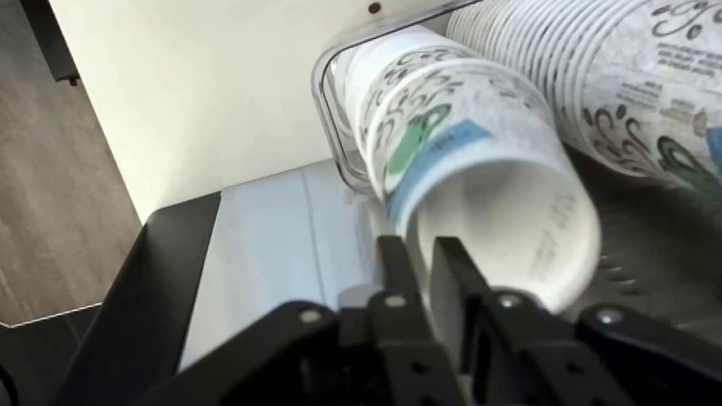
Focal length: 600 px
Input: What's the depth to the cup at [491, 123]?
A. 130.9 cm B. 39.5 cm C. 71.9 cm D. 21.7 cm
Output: D. 21.7 cm
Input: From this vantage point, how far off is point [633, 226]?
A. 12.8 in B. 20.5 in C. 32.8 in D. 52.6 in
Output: A. 12.8 in
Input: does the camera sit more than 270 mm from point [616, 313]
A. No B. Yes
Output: A. No
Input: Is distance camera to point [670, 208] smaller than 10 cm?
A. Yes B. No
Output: B. No
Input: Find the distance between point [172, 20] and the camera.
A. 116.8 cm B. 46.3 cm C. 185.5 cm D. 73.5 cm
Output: B. 46.3 cm
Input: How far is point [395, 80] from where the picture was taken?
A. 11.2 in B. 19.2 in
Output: A. 11.2 in
